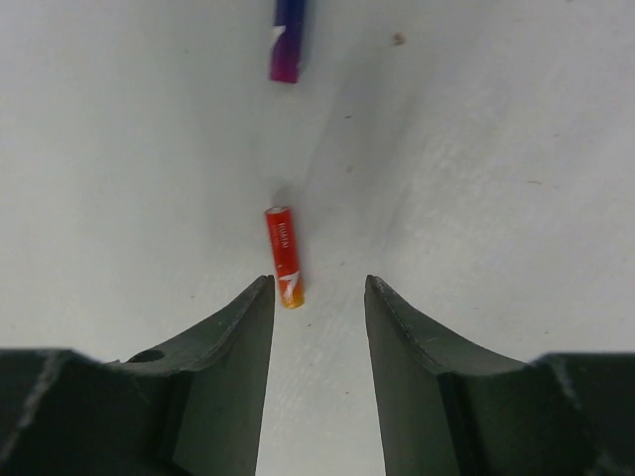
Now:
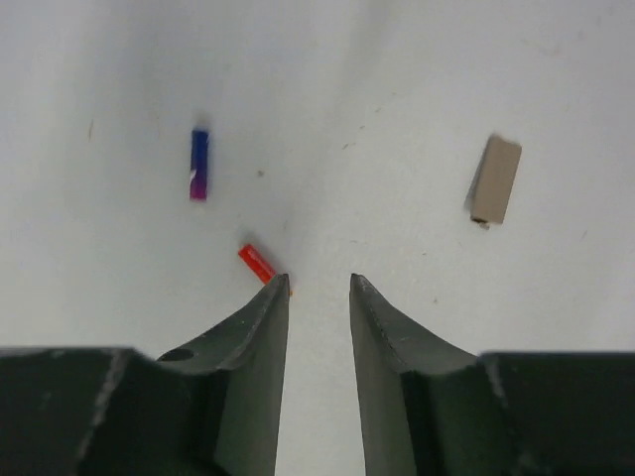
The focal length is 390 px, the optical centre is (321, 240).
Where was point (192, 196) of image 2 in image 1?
[271, 77]
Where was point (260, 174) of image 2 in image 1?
[392, 43]
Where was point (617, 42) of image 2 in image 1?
out of view
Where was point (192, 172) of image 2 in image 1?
[274, 29]
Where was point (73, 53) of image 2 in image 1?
out of view
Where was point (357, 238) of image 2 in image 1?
[537, 177]
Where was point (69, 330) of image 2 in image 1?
[94, 260]
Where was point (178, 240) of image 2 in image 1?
[243, 149]
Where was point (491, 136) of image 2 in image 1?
out of view
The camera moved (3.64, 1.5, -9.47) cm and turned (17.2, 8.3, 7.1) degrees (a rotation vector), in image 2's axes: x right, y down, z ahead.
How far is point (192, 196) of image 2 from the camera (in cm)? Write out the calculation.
Same point in image 1: (271, 77)
Lens distortion: small
Without the rotation = (271, 77) rotated by (-17.2, -8.3, -7.1) degrees = (206, 210)
Disparity in x = 206 - 192 = 14 px
Pixels from centre = 206 - 321 = -115 px
Depth = (focal length · move right - pixels from centre · move ahead) / disparity = (390 · 3.64 - (-115) · (-9.47)) / 14 = (1419.6 - 1089.05) / 14 = 330.55 / 14 = 23.6 cm
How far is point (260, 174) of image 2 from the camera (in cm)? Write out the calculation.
Same point in image 1: (392, 43)
Lens distortion: small
Without the rotation = (392, 43) rotated by (-17.2, -8.3, -7.1) degrees = (315, 172)
Disparity in x = 315 - 260 = 55 px
Pixels from centre = 315 - 321 = -6 px
Depth = (focal length · move right - pixels from centre · move ahead) / disparity = (390 · 3.64 - (-6) · (-9.47)) / 55 = (1419.6 - 56.82) / 55 = 1362.78 / 55 = 24.8 cm
